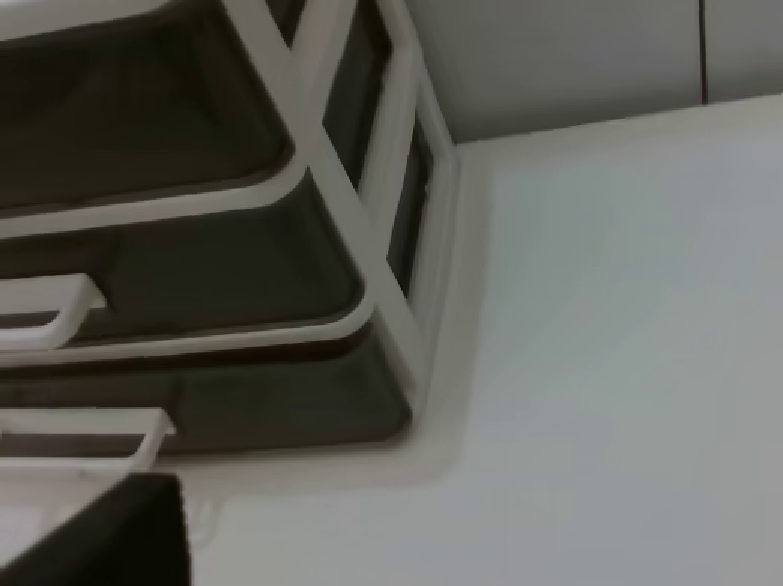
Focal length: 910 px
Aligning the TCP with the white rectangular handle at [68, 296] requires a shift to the left.
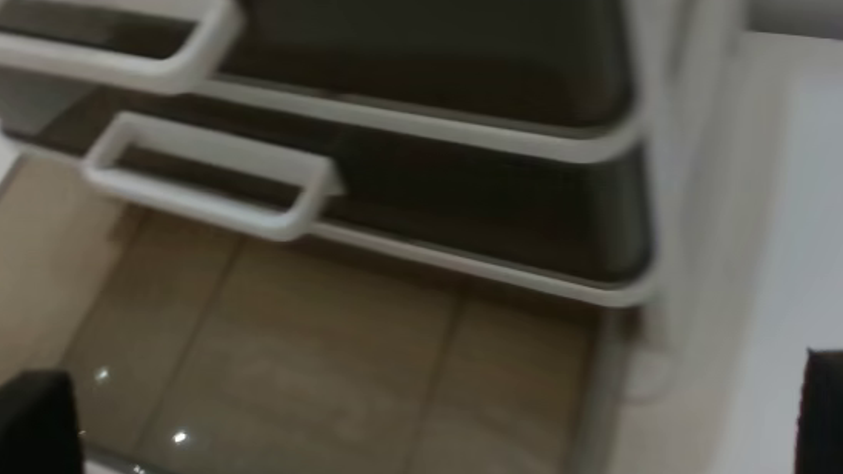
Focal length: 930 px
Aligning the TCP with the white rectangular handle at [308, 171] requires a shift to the left.
